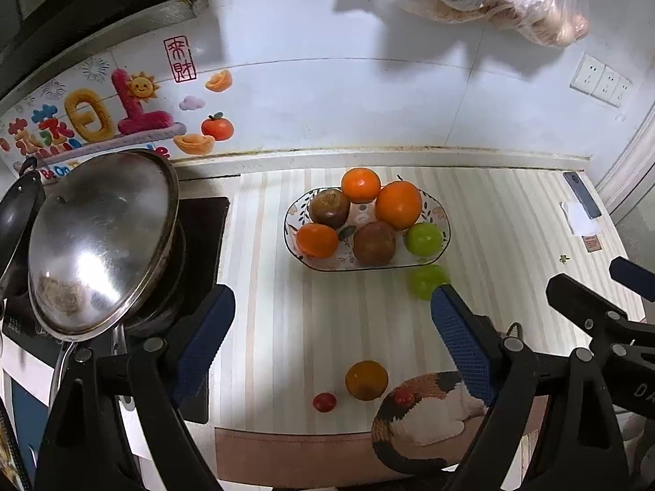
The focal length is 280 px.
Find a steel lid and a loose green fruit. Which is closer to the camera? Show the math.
Steel lid: at (99, 242), depth ≈ 25.0 cm
Loose green fruit: at (427, 280), depth ≈ 37.8 cm
Depths: 25.0 < 37.8
Closer to the camera: steel lid
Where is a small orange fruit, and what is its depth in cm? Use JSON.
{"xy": [366, 379], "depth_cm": 29.5}
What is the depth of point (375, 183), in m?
0.444
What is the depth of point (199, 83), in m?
0.382
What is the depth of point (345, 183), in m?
0.448
